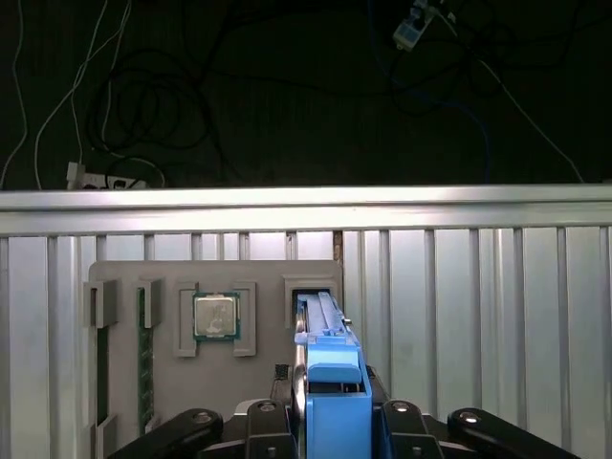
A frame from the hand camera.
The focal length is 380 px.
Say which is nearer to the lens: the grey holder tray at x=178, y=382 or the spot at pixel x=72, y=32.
Pretty sure it's the grey holder tray at x=178, y=382.
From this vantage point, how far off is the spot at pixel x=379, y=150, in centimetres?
Around 116.9 cm.
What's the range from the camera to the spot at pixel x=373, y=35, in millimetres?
That's 1163 mm.
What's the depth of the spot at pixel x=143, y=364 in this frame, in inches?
Depth: 11.4 in.
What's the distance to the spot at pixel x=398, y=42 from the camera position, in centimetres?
Around 115.7 cm.
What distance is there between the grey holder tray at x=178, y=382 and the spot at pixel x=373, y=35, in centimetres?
Roughly 117.2 cm in a straight line.
